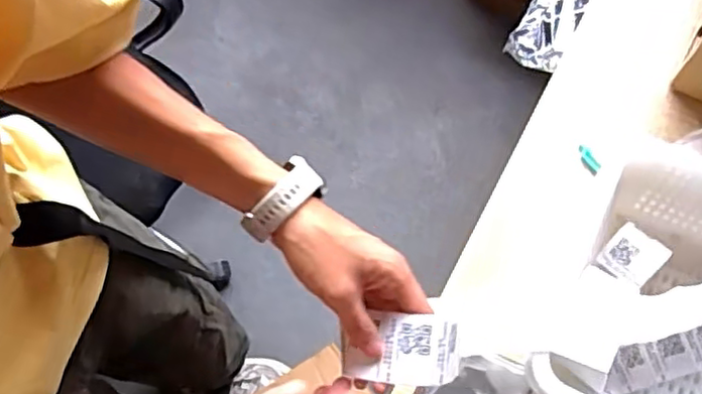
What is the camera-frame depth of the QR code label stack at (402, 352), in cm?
47.4
